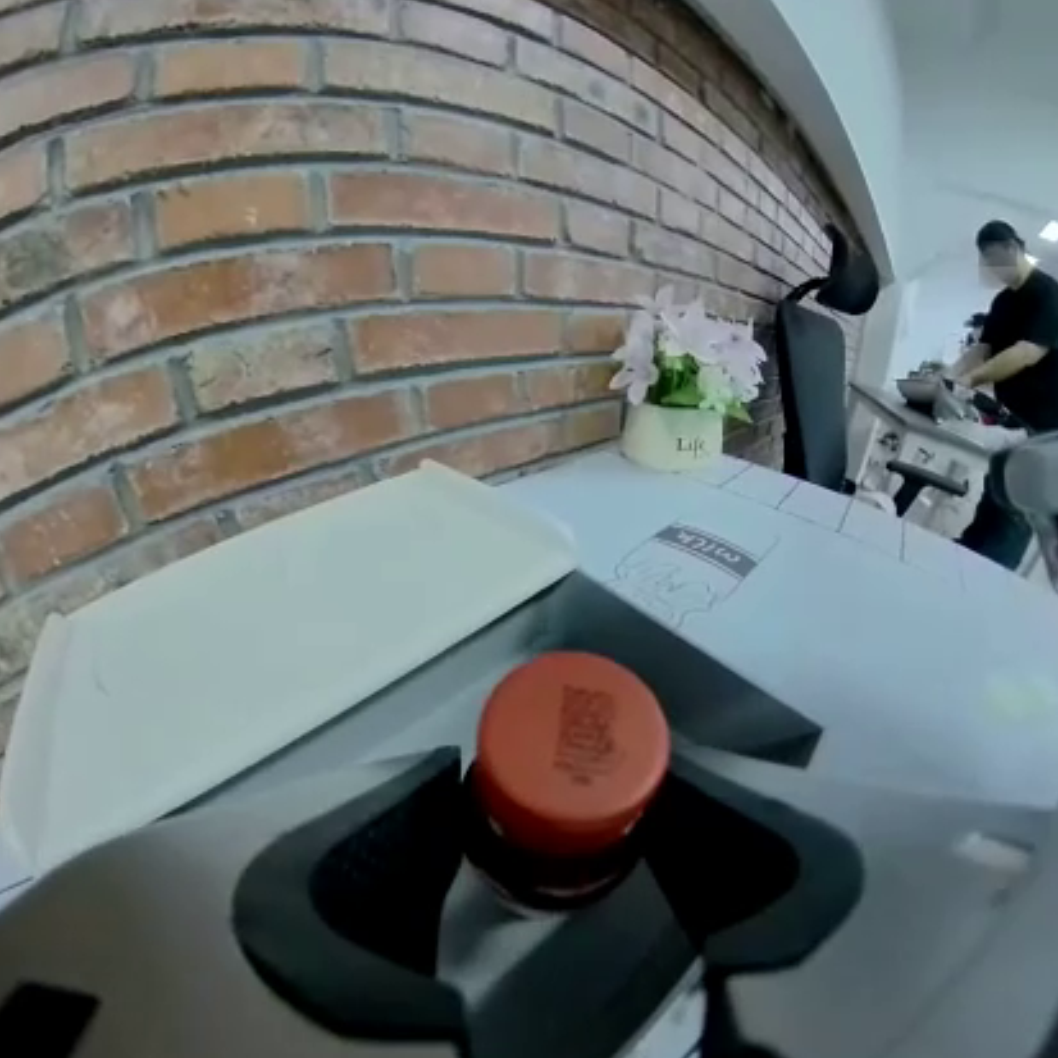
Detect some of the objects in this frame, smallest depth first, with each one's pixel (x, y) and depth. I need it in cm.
white flower pot: [672, 439]; 42.2 cm
black office chair: [810, 347]; 69.0 cm

